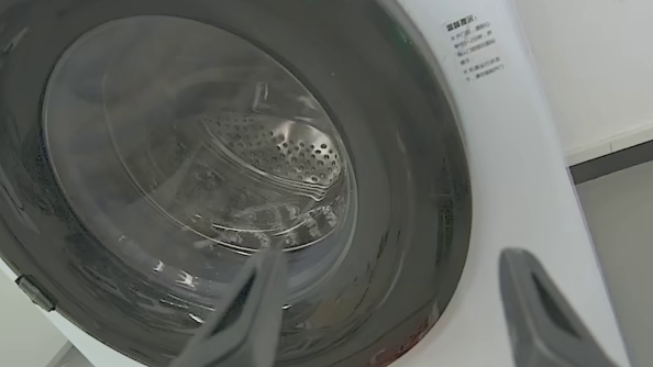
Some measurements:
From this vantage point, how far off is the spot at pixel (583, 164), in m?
1.018m
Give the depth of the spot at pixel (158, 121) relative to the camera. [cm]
54.0cm
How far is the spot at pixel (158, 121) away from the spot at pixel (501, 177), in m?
0.322m
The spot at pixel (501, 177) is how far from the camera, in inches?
17.5in
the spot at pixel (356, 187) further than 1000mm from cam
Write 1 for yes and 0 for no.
0
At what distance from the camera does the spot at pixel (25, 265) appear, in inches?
22.8in
